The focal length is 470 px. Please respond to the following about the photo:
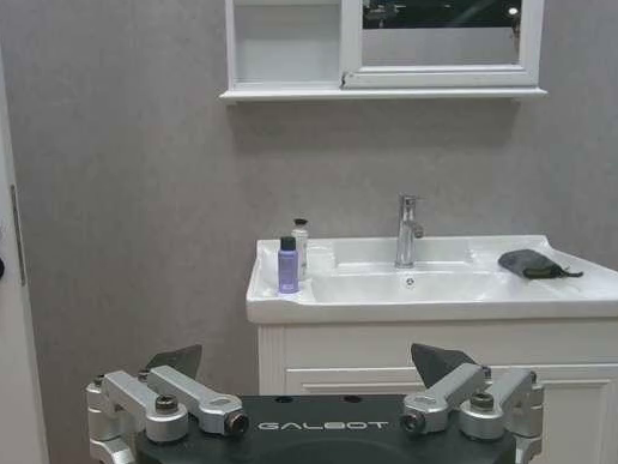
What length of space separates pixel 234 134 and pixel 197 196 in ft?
0.637

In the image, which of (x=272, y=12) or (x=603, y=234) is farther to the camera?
(x=603, y=234)

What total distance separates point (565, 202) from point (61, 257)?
1421mm

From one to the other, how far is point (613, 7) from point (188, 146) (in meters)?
1.166

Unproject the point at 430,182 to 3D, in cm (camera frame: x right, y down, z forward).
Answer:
(33.1, -13.4, 131.5)

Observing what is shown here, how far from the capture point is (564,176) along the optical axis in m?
1.338

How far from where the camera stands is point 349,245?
1.302 meters

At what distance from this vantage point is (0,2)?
3.795 feet

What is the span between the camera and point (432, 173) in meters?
1.311

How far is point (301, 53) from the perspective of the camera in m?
1.241

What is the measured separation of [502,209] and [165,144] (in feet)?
3.091

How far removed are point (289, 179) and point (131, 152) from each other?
434mm

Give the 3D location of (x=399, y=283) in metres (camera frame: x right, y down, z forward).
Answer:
(0.231, 0.133, 1.222)

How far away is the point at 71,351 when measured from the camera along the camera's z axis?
133.0 cm

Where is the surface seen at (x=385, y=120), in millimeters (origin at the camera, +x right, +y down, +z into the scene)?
(201, -297, 1280)

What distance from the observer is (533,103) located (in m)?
1.296

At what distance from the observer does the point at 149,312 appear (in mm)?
1326

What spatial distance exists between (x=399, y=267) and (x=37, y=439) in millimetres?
902

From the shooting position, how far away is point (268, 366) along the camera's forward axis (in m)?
0.881
